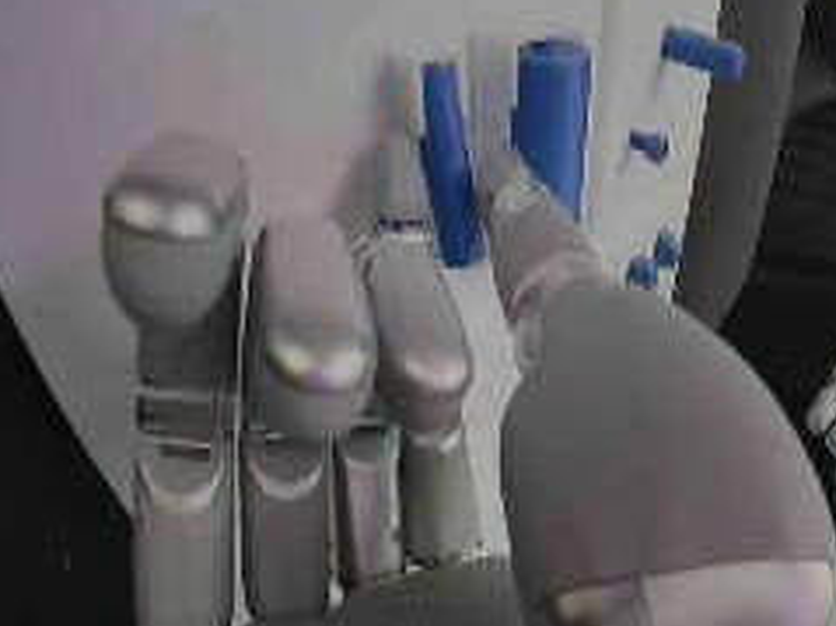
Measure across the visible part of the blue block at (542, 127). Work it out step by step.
True span ≈ 2.5 cm
Edges: (512, 127), (585, 127)
Span in pixels = 585 − 512 = 73 px
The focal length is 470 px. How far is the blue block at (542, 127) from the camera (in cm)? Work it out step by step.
Distance = focal length × true span / span in pixels = 470 × 2.5 / 73 = 16.1 cm
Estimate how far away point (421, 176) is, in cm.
15.8
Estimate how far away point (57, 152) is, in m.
0.08
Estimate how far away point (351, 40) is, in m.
0.12
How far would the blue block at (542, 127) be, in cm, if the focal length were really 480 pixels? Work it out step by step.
Distance = focal length × true span / span in pixels = 480 × 2.5 / 73 = 16.4 cm
